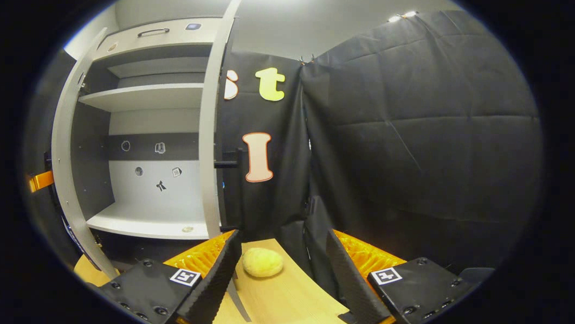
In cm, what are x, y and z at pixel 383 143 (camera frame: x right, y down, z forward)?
(38.8, -8.5, 62.0)

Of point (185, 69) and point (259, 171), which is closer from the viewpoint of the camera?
point (185, 69)

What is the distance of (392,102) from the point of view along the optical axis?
565mm

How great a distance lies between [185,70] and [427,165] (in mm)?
955

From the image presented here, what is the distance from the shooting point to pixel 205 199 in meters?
0.158

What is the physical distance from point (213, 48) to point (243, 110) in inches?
32.87

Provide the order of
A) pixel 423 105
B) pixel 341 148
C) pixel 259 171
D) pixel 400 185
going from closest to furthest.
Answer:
pixel 423 105, pixel 400 185, pixel 341 148, pixel 259 171

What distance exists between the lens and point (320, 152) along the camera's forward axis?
40.00 inches

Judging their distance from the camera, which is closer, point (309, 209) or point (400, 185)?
point (400, 185)

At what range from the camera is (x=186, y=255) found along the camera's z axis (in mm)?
89

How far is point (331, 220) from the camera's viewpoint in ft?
3.277

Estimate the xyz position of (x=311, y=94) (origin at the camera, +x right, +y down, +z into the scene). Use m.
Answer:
(0.157, -0.487, 1.023)

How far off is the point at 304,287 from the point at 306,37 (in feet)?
6.088

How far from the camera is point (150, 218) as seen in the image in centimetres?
47.5

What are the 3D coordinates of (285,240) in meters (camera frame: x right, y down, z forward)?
(-0.012, 0.612, 1.086)

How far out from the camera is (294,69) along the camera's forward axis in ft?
3.641

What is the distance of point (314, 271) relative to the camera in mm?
984

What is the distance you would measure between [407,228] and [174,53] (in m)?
1.086

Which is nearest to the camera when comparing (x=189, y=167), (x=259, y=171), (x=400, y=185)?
(x=400, y=185)

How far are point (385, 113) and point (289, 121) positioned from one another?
64.1cm

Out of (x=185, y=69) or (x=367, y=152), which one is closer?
(x=185, y=69)

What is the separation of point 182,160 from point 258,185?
1.583 ft

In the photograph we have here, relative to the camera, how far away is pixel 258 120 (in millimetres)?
993
